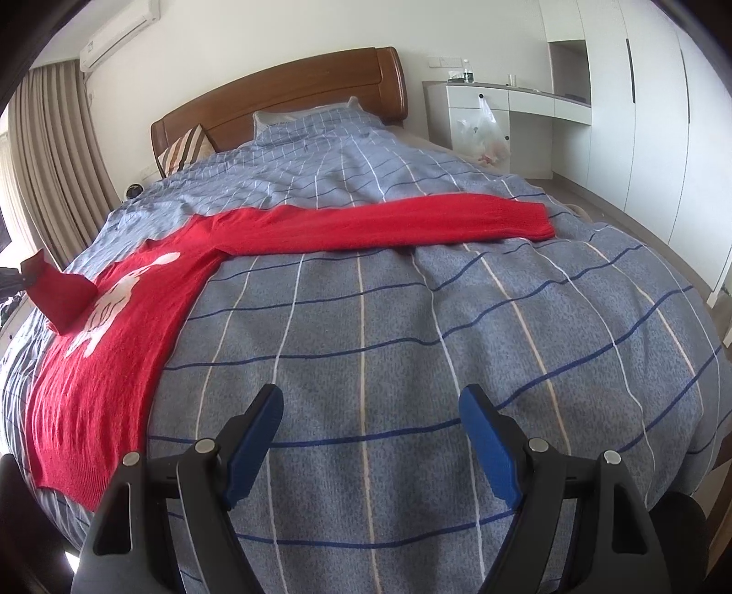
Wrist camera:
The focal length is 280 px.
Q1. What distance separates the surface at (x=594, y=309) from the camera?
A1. Roughly 12.5 centimeters

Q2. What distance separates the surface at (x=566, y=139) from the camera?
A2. Roughly 152.0 centimeters

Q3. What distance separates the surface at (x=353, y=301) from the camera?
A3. Roughly 19.2 centimeters

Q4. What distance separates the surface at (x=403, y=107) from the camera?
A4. Roughly 143.7 centimeters

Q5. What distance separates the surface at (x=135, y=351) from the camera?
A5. Roughly 17.0 centimeters

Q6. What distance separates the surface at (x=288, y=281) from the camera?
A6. Roughly 21.6 centimeters

